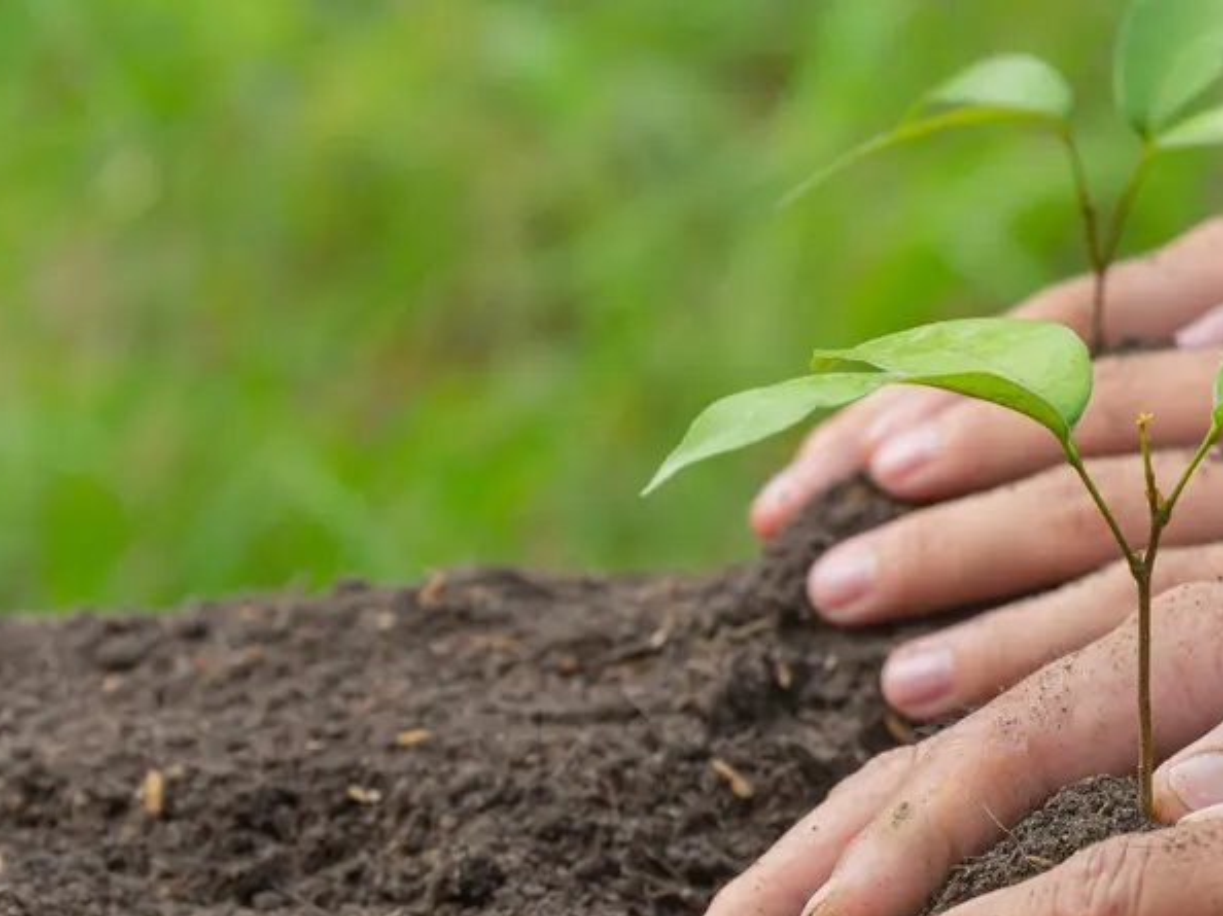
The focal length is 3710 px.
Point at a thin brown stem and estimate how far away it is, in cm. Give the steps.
Position in the image: (1147, 600)
Opposite edges: (1147, 420), (1147, 816)
Size in the image = 816 - 420 = 396 px
Physical size: about 6.0 cm
Depth = focal length * physical size / size in the image = 3710 * 6.0 / 396 = 56.2 cm
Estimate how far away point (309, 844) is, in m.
0.717
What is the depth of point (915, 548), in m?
0.738
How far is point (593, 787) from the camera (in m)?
0.711
